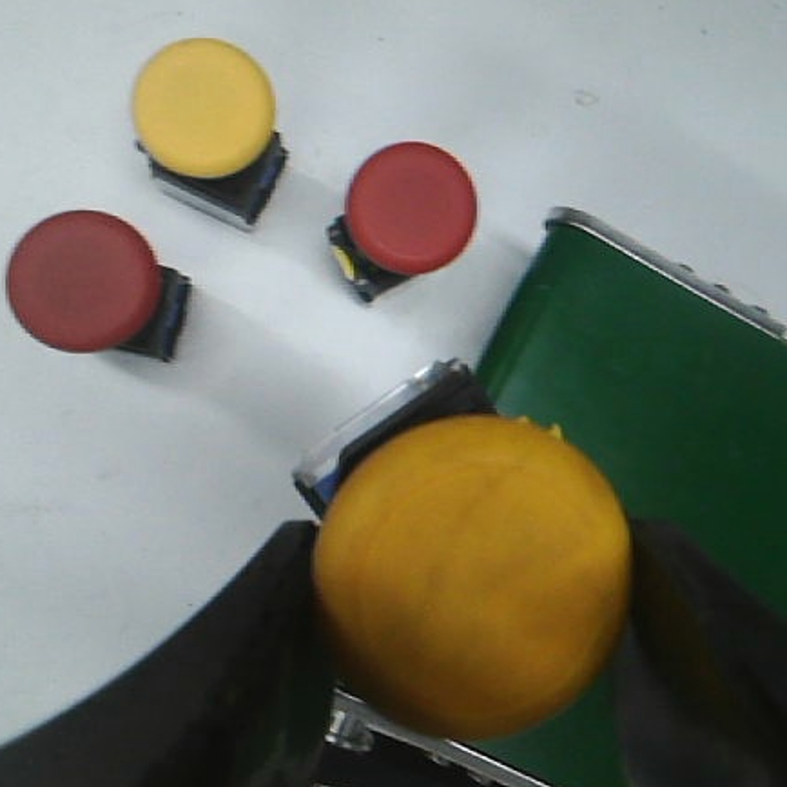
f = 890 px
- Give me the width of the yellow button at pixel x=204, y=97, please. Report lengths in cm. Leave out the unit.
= 3.7
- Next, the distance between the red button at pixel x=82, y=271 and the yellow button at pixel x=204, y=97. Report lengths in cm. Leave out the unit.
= 5.7
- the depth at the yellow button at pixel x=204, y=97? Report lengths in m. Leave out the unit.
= 0.244
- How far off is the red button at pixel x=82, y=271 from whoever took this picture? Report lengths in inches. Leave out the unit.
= 9.3
